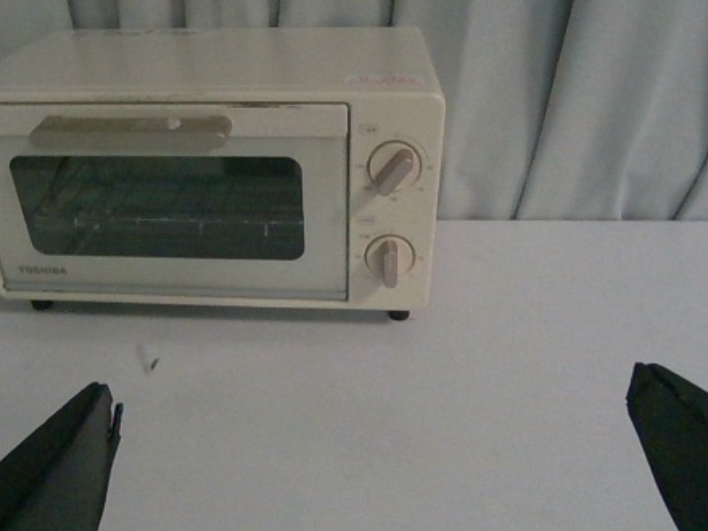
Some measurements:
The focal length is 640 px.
1. whats the distance to the small boxy cream-white toaster oven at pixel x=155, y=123 from the gripper fingers
32.2 centimeters
